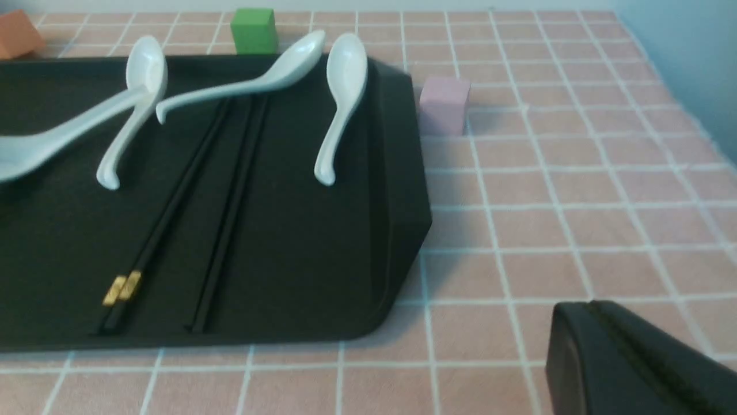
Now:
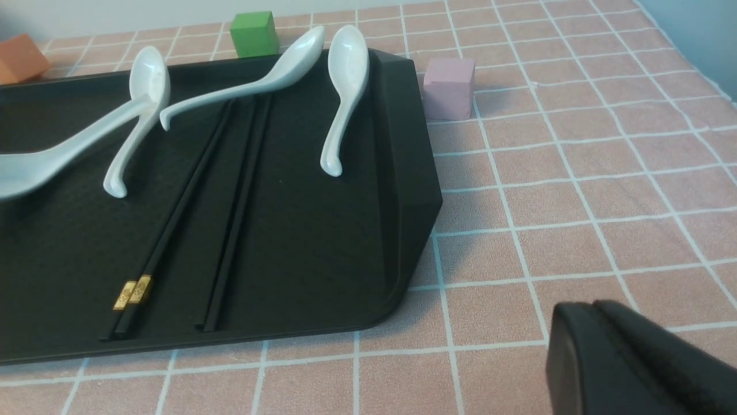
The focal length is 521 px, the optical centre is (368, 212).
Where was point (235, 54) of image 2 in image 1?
[233, 49]
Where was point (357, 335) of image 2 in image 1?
[342, 345]
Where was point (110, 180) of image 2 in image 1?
[103, 171]
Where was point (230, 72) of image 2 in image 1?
[228, 68]
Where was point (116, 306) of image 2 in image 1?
[106, 301]
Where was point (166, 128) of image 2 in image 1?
[161, 121]
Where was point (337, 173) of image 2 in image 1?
[330, 182]
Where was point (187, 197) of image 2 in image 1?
[180, 194]
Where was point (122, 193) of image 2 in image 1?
[114, 186]
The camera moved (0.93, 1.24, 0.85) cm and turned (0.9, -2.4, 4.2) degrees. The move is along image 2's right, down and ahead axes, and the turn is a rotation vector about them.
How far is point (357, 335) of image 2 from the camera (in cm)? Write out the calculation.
Same point in image 1: (342, 345)
Lens distortion: small
With the camera's turn undone = (342, 345) rotated by (-0.9, 2.4, -4.2) degrees = (374, 354)
Disparity in y = 354 − 335 = 19 px
Pixels from centre = 354 − 212 = 142 px
Depth = (focal length × move down − pixels from centre × move ahead) / disparity = (521 × 1.24 − 142 × 0.85) / 19 = (646.04 − 120.7) / 19 = 525.34 / 19 = 27.6 cm
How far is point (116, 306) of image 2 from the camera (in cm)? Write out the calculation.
Same point in image 1: (106, 301)
Lens distortion: small
With the camera's turn undone = (106, 301) rotated by (-0.9, 2.4, -4.2) degrees = (139, 325)
Disparity in x = 139 − 116 = 23 px
Pixels from centre = 139 − 368 = -229 px
Depth = (focal length × move right − pixels from centre × move ahead) / disparity = (521 × 0.93 − (-229) × 0.85) / 23 = (484.53 − (-194.65)) / 23 = 679.18 / 23 = 29.5 cm
